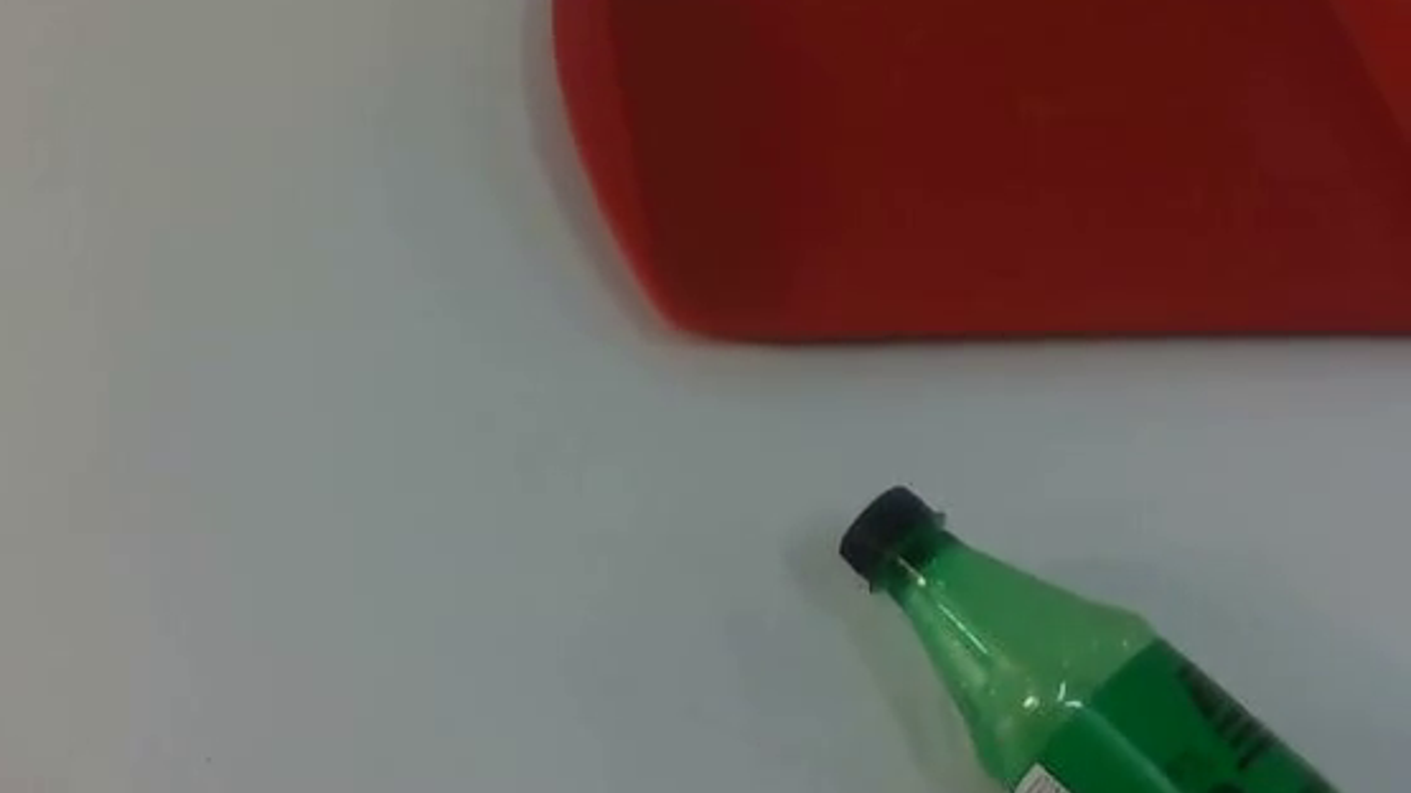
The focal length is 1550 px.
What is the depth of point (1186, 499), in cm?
51.9
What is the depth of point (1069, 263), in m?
0.569
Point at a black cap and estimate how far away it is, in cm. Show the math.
Location: (893, 517)
Edge pixels: (849, 565), (918, 501)
Apparent size = sqrt((918 - 849)^2 + (565 - 501)^2) = 94 px
Physical size ≈ 2.7 cm
Depth = focal length * physical size / apparent size = 1550 * 2.7 / 94 = 44.5 cm
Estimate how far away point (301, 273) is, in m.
0.529
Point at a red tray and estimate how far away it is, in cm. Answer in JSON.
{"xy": [865, 118], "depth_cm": 60.1}
